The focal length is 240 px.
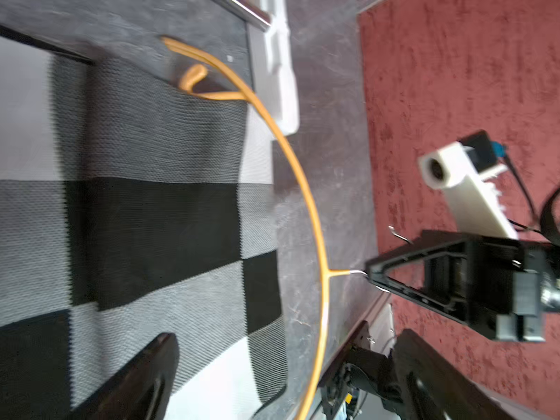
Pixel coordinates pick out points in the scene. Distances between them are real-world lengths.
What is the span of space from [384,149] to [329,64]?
0.979 feet

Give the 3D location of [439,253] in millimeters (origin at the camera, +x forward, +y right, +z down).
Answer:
(184, 126, 32)

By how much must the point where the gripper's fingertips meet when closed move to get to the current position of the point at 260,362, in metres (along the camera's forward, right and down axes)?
(0.160, -0.023, 0.104)

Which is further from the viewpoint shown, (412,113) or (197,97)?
(412,113)

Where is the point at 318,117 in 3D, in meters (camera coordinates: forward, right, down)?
(0.414, 0.068, -0.154)

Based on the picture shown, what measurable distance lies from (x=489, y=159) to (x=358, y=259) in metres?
0.372

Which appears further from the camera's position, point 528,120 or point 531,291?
point 528,120

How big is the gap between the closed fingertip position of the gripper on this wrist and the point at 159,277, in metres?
0.131

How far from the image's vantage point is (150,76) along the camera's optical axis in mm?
183

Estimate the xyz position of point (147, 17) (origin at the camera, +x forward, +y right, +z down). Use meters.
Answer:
(0.200, -0.111, -0.152)

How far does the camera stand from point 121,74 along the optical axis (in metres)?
0.171

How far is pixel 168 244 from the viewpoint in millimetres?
192

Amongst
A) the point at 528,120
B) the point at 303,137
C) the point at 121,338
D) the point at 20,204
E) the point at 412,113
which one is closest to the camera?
the point at 20,204

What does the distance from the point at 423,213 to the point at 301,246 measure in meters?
0.436

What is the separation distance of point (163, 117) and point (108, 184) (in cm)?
6.4

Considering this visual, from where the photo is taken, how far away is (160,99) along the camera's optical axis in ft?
0.617

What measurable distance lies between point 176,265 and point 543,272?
0.858ft

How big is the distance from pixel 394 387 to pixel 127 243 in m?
0.399

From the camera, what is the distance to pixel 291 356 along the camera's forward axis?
0.325m

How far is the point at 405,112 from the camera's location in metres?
0.609

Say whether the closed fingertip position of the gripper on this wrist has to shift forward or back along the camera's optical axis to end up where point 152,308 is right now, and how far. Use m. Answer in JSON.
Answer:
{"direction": "forward", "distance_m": 0.084}

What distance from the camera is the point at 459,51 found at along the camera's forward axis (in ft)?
1.723

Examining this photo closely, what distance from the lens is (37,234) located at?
13.9 cm

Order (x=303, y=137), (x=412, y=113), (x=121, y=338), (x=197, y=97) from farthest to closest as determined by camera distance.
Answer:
(x=412, y=113) → (x=303, y=137) → (x=197, y=97) → (x=121, y=338)

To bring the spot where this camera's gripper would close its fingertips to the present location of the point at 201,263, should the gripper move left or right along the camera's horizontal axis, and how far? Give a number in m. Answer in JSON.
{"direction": "left", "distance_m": 0.071}

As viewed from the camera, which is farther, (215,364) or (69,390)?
(215,364)

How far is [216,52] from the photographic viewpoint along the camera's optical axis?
9.96 inches
